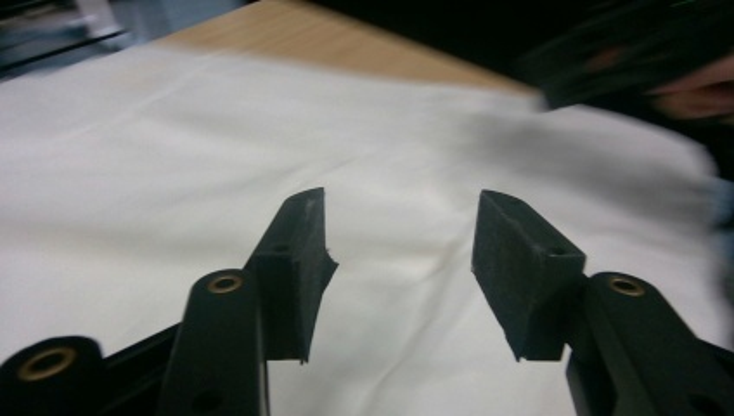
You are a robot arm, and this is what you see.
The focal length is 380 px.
Estimate the real-world distance between the spot at pixel (52, 189) and the spot at pixel (478, 248).
33.3 cm.
Depth-wise, which is further back, the spot at pixel (23, 184) or the spot at pixel (501, 245)?
The spot at pixel (23, 184).
Estimate the camera's range to the spot at pixel (478, 248).
10.5 cm.
Please tell me the depth of the spot at pixel (340, 349) as seen from the camera.
22.3 cm.
Depth comparison between the spot at pixel (293, 260) and the spot at pixel (52, 189): which is farther?
The spot at pixel (52, 189).
Tell me if the spot at pixel (167, 221) is nearer to the camera than 50 cm.
Yes.
